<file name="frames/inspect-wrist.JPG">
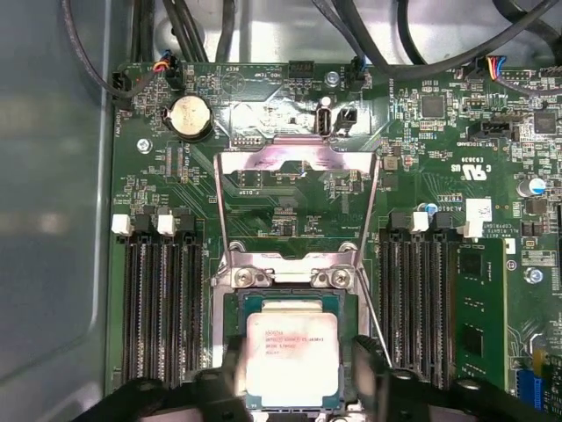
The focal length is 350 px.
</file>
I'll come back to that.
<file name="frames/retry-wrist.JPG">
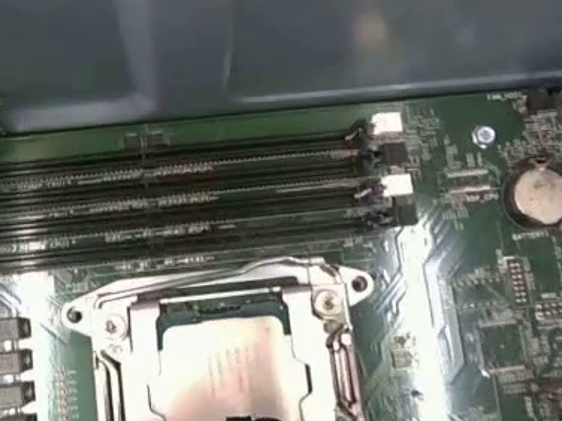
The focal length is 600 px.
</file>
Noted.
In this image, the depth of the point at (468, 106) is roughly 0.220 m.
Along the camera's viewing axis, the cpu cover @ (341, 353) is 0.192 m out.
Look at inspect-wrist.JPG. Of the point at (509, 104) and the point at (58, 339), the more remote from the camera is the point at (509, 104).
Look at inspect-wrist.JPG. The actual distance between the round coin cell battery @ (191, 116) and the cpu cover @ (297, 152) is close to 0.055 m.
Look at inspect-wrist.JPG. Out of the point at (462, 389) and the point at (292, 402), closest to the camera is the point at (462, 389).
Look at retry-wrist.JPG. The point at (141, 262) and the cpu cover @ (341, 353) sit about 0.071 m from each other.
